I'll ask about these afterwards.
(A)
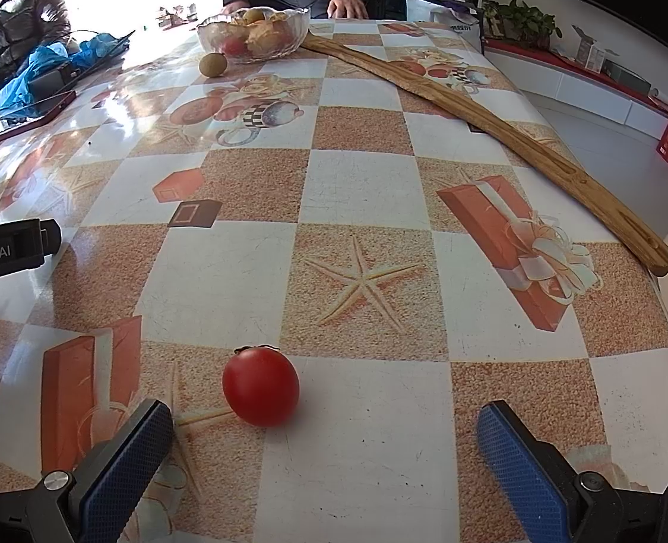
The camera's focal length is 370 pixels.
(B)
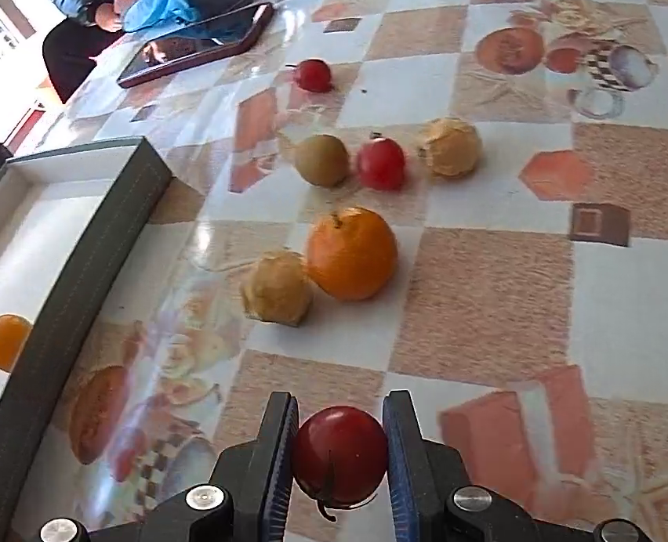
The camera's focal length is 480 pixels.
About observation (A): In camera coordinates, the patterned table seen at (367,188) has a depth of 184 mm.
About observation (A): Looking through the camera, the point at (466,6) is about 1229 mm away.
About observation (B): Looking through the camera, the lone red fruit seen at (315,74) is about 274 mm away.
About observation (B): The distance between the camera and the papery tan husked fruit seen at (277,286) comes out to 183 mm.
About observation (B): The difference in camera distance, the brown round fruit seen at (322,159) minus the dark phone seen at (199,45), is -169 mm.
